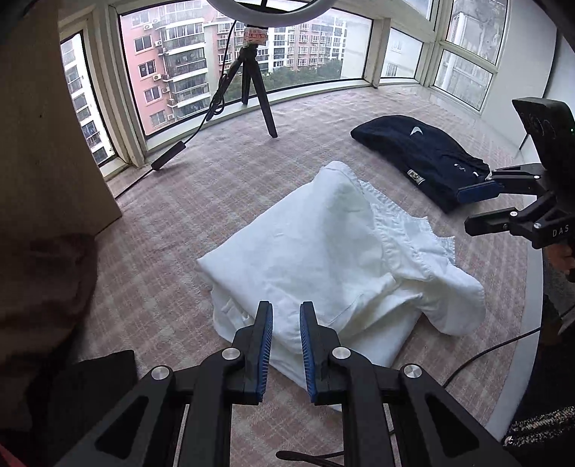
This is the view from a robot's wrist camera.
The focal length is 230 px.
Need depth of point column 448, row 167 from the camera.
I'd say 37.2 centimeters.
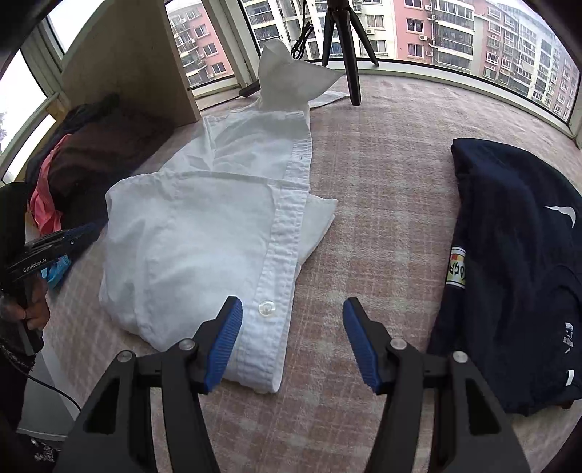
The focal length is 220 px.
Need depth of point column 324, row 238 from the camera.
I'd say 18.9 centimeters.
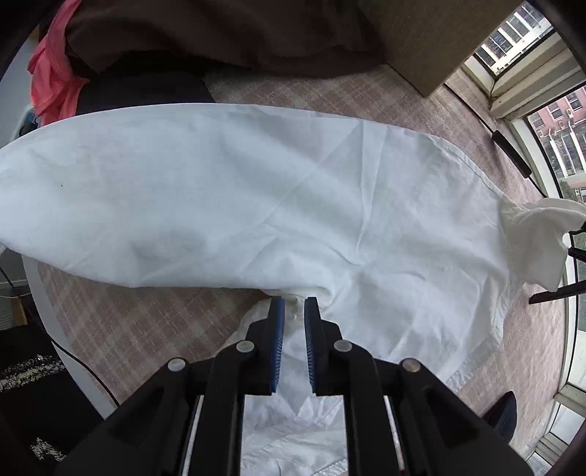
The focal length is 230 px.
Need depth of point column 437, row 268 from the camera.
I'd say 22.0 centimeters.
